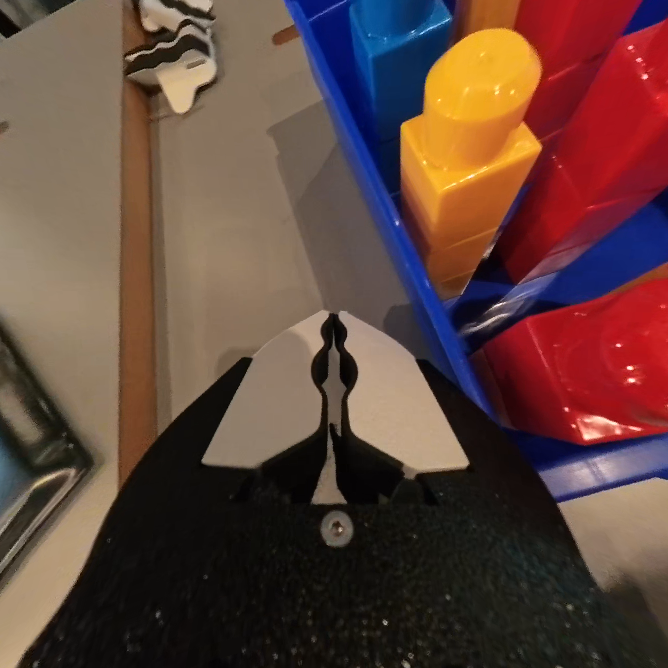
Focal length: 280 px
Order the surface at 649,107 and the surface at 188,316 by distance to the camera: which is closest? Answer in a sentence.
Between the surface at 649,107 and the surface at 188,316, the one more in the foreground is the surface at 649,107.
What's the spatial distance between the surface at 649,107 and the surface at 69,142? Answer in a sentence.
distance from the surface at 649,107 to the surface at 69,142 is roughly 42.8 centimeters
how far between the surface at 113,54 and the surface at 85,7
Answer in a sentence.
Measured in 3D, the distance from the surface at 113,54 to the surface at 85,7 is 12.1 centimeters.
